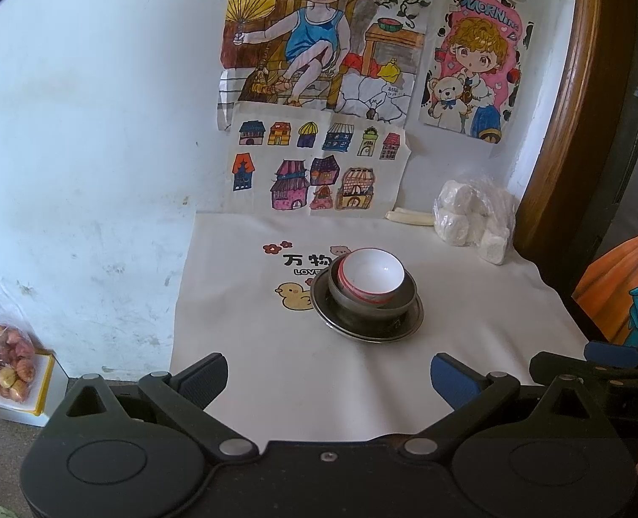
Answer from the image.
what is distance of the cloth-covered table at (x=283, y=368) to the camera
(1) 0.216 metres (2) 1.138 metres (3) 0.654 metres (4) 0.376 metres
4
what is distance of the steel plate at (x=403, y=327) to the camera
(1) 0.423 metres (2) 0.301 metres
1
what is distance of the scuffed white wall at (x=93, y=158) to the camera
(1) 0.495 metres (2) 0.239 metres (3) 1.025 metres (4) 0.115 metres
1
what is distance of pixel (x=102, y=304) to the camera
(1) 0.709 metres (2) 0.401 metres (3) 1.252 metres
1
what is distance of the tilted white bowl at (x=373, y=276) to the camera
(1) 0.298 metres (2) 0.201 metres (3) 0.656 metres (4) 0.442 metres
4
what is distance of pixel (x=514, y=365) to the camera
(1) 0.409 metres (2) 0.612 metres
1
